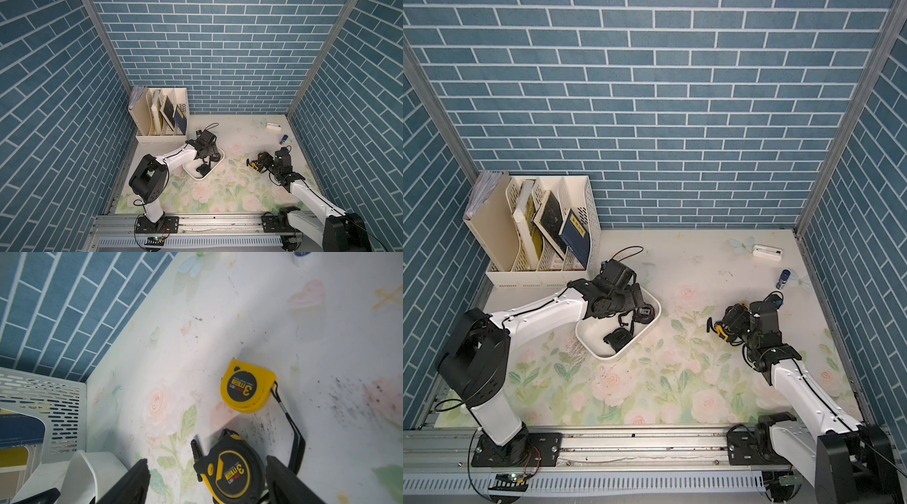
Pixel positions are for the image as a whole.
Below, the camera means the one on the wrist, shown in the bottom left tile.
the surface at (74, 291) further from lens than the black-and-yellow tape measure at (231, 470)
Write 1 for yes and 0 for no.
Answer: 1
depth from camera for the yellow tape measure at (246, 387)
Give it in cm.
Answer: 16.2cm
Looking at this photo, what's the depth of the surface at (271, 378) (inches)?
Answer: 6.1in
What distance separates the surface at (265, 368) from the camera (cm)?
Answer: 18.1cm
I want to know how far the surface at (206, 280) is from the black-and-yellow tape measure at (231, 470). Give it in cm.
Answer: 30.5cm
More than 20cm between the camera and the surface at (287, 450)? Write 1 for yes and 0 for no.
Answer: 0
